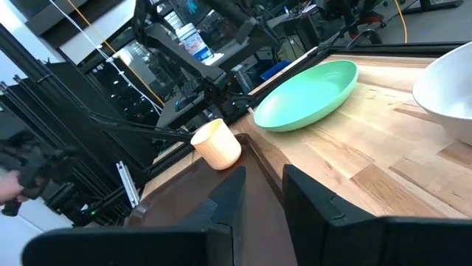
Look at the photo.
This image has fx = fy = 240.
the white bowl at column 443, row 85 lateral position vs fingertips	right 0.25 m
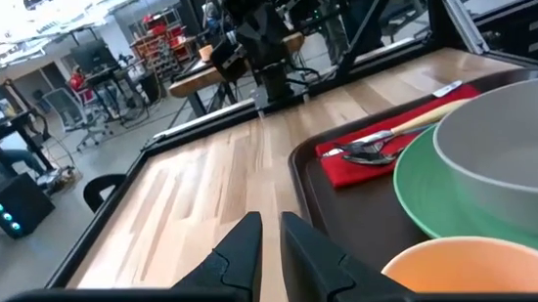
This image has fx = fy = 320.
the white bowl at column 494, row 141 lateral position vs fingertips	right 0.23 m
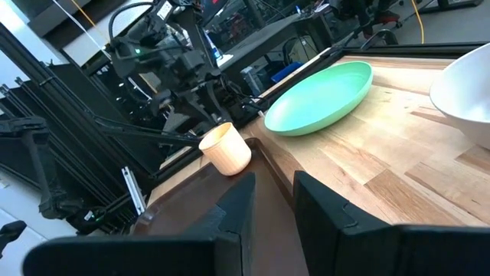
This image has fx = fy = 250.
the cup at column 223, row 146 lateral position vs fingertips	left 0.06 m
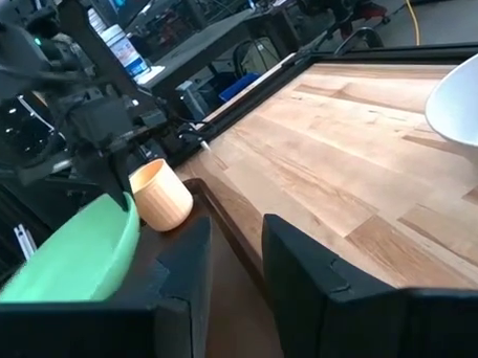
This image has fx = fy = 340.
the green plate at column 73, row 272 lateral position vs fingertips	left 0.17 m
